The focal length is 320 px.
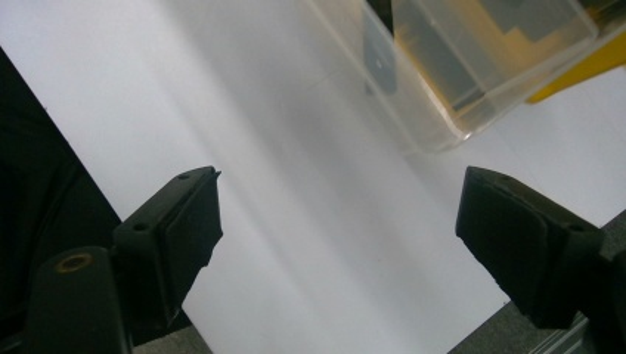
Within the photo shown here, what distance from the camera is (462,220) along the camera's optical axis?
0.097 metres

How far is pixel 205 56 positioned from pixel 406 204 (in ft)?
0.782

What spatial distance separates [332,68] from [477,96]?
0.133 m

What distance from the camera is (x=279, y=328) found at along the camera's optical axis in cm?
29.0

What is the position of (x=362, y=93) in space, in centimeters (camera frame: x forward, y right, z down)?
(31.3, 4.9, -8.1)

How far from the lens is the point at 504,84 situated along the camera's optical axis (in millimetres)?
218

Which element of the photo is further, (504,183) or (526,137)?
(526,137)

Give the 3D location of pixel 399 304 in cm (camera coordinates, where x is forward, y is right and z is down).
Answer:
(29.8, 8.1, 11.9)

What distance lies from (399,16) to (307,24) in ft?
0.297

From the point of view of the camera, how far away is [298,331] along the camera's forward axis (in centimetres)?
29.1

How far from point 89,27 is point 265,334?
13.02 inches

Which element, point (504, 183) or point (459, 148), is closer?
point (504, 183)

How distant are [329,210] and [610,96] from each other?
31.5 centimetres

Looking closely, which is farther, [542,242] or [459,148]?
[459,148]

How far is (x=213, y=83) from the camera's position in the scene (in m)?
0.305

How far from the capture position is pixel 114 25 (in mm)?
303

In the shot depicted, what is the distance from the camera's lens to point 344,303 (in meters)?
0.296

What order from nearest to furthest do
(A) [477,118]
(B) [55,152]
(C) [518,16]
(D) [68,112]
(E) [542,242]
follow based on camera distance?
(E) [542,242]
(C) [518,16]
(A) [477,118]
(D) [68,112]
(B) [55,152]

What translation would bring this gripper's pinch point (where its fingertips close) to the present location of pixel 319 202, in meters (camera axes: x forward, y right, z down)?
(0.189, -0.002, 0.018)

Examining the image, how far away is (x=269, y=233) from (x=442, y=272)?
167mm

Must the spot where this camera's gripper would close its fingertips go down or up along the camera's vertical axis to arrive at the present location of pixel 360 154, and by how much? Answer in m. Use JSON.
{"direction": "up", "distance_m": 0.028}

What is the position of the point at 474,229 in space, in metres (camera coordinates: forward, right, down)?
(0.092, 0.047, 0.015)

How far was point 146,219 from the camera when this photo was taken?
6.8 centimetres

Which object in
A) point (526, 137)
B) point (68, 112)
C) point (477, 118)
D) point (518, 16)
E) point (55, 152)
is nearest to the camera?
point (518, 16)

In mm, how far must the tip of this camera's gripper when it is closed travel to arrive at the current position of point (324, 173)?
192

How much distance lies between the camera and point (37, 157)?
0.364 m

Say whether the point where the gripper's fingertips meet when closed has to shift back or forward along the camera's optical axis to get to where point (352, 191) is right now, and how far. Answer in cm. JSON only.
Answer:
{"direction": "forward", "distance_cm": 19.2}
